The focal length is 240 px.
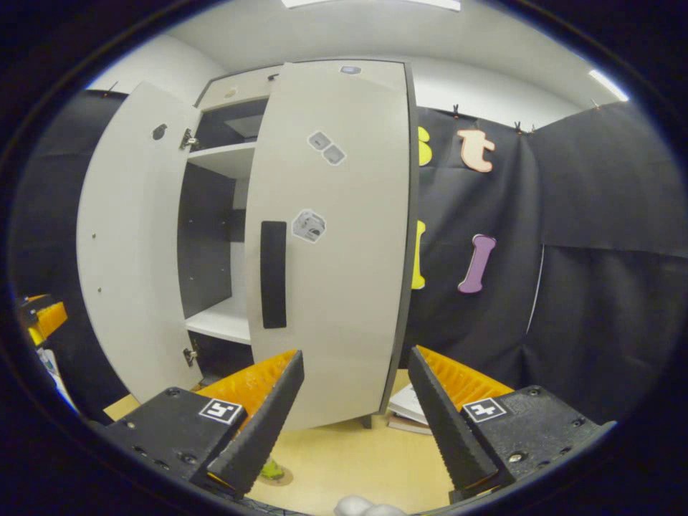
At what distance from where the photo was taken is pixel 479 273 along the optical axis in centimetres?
87.9

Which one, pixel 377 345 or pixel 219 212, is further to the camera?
pixel 219 212

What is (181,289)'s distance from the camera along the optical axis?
0.441 metres

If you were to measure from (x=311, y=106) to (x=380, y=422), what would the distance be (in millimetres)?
872

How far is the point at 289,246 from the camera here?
1.162 ft

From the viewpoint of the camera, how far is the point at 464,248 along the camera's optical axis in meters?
0.876

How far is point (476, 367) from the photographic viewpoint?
914mm

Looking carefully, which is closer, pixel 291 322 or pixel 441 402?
pixel 441 402

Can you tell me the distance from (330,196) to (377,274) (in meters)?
0.163

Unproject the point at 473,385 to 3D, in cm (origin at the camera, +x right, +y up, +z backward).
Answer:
(6.3, -7.0, -8.2)

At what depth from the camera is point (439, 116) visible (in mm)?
843

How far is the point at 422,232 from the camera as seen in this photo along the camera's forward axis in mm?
888

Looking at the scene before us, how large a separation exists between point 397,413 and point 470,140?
1.256 m

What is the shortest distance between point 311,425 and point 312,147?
26.42 inches

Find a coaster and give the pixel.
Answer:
(286, 476)

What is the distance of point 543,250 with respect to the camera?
30.80 inches

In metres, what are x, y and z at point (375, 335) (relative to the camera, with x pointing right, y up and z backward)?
(0.056, -0.157, -0.389)

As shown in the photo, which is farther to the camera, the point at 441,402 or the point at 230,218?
the point at 230,218
